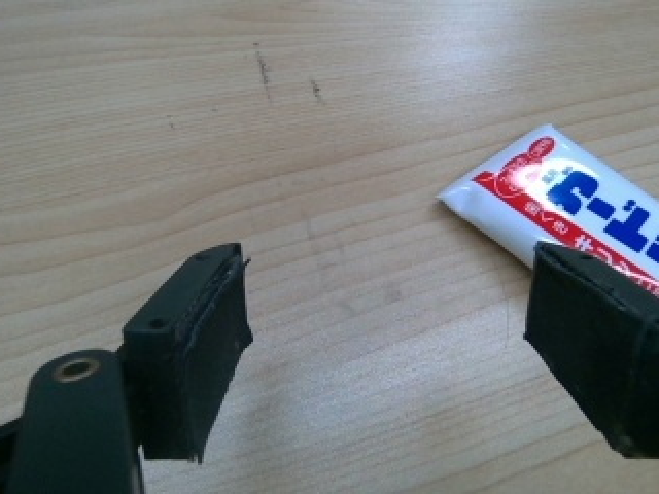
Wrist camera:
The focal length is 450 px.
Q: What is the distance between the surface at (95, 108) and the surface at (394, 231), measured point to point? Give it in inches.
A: approximately 5.4 in
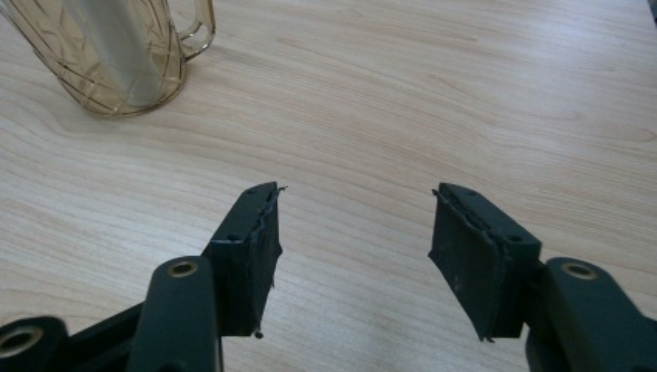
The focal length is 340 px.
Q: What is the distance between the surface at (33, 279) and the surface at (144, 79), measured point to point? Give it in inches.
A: approximately 4.5 in
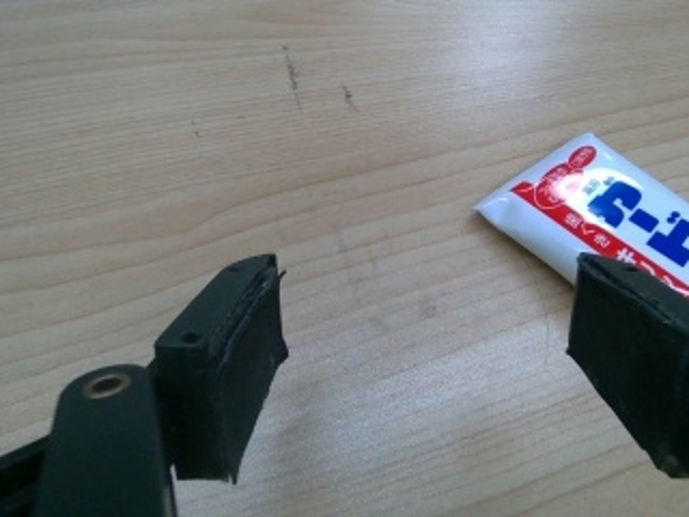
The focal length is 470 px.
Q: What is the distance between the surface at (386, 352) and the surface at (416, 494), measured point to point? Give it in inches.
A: approximately 1.6 in
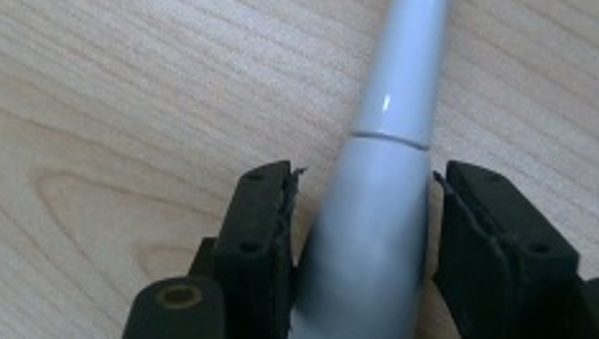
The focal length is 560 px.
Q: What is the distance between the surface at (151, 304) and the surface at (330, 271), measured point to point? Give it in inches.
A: approximately 1.2 in
